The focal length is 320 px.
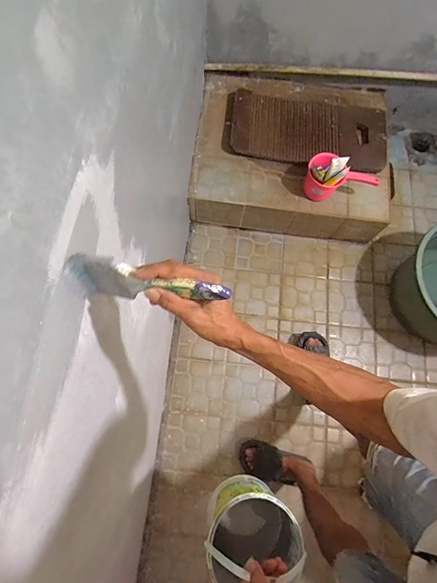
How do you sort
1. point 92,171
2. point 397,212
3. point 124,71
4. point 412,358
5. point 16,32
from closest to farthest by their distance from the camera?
point 16,32 < point 92,171 < point 124,71 < point 412,358 < point 397,212

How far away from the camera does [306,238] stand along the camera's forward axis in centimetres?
142.2

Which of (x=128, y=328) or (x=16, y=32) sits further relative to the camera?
(x=128, y=328)

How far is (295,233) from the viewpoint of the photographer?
1412 millimetres

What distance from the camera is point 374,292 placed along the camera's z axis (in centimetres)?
136.8

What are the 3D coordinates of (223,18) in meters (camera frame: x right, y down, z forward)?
(0.021, -1.096, 1.303)

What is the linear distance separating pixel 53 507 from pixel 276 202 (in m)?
1.15

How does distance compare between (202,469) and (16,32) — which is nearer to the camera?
(16,32)

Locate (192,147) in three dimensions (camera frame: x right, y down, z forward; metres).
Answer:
(-0.104, -0.586, 1.318)

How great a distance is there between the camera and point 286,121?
140.0 centimetres

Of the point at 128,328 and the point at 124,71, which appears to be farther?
the point at 128,328

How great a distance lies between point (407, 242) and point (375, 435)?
127.7 centimetres

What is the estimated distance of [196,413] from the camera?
49.00 inches

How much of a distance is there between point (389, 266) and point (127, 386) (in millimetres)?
1290

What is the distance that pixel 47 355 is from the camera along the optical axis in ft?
1.18

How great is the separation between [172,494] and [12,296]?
3.737 feet

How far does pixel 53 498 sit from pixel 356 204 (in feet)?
4.27

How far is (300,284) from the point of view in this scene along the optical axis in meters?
1.39

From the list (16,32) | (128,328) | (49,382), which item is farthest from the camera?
(128,328)

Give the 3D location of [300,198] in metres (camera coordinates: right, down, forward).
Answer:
(0.321, -0.364, 1.270)

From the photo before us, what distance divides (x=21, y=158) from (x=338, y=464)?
132.8 centimetres

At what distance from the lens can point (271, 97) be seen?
4.671 feet

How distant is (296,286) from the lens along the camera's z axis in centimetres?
138.9
